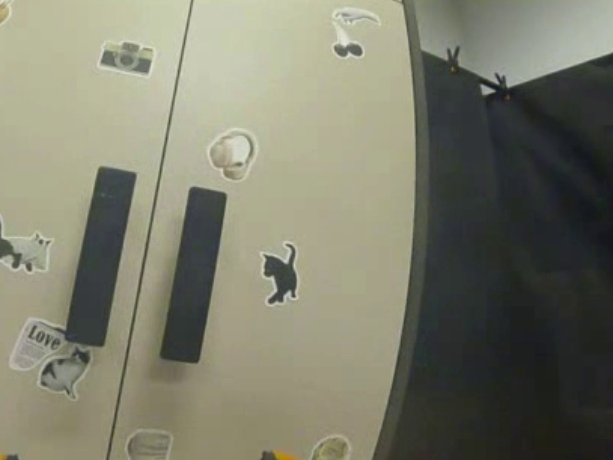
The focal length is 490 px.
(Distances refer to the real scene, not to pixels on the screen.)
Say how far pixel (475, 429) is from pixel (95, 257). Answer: Pixel (95, 257) lies at a distance from pixel (475, 429) of about 1.03 meters.
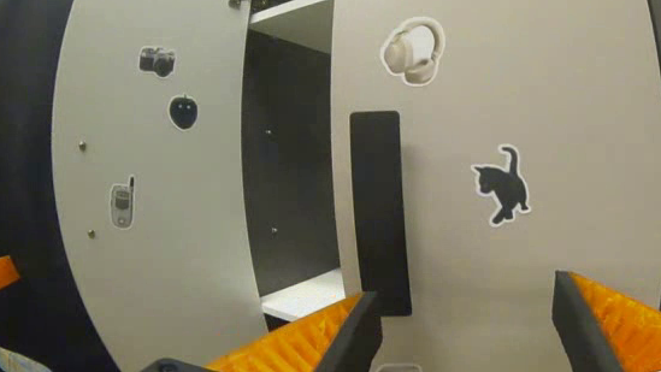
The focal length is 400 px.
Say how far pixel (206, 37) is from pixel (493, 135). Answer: Pixel (493, 135) lies at a distance from pixel (206, 37) of about 0.38 meters.
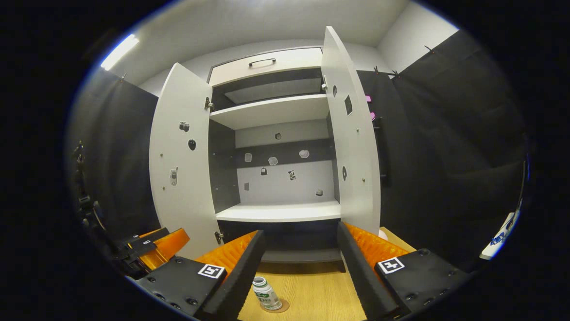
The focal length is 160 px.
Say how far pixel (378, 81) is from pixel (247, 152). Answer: Pixel (247, 152) lies at a distance from pixel (378, 81) of about 1.17 meters.
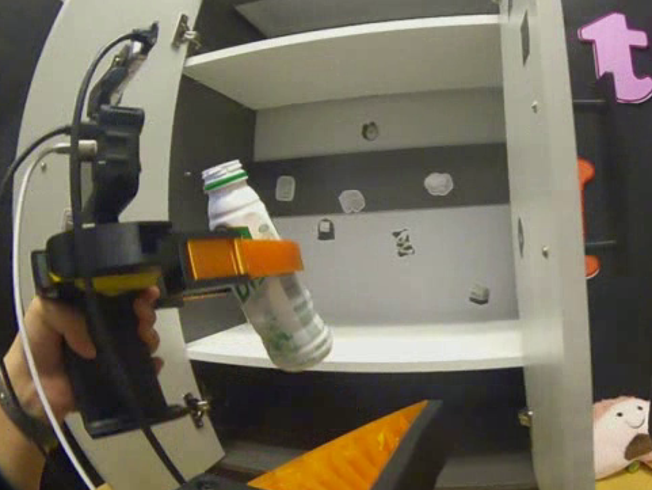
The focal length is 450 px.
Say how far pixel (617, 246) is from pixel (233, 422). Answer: Pixel (233, 422) lies at a distance from pixel (617, 246) of about 0.89 meters.
